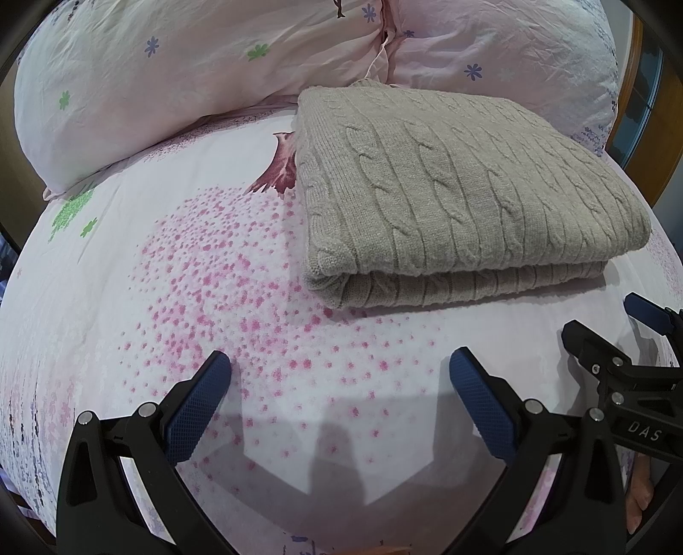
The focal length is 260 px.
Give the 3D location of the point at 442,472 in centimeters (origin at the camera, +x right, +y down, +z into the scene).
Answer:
(4.4, 8.4, 8.6)

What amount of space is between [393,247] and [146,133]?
317 millimetres

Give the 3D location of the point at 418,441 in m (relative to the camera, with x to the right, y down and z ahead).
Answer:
(0.034, 0.070, 0.095)

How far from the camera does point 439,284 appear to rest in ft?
0.396

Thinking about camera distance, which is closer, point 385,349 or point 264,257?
point 385,349

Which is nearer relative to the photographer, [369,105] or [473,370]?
[473,370]

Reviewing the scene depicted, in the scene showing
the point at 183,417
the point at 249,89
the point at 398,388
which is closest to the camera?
the point at 183,417

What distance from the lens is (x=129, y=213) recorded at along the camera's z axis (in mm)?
176

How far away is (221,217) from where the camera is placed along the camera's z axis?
0.538 feet

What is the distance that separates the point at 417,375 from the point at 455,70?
310 mm

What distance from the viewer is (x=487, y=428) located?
0.068m

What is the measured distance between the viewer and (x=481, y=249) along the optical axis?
0.334 feet

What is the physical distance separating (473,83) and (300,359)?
13.19 inches

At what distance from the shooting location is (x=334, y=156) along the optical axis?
0.358ft

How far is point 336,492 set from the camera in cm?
8.3

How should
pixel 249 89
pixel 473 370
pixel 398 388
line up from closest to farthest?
pixel 473 370 < pixel 398 388 < pixel 249 89

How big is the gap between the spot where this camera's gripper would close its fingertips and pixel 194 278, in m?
0.092

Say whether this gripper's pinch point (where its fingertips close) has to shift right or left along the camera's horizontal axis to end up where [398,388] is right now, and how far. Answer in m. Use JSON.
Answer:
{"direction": "right", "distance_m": 0.026}

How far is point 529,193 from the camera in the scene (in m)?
0.098

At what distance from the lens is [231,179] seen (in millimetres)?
187

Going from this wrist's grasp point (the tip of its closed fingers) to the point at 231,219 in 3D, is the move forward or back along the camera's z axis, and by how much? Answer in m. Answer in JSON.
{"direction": "forward", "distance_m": 0.032}

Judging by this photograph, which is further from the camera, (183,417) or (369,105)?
(369,105)

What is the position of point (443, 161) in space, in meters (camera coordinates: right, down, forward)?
(0.046, -0.053, 0.104)

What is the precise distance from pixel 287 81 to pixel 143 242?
22.1cm

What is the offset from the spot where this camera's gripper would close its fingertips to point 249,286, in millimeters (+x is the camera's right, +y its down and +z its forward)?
(-48, -31, 5)

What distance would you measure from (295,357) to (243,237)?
0.082 metres

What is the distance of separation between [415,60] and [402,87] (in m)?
0.044
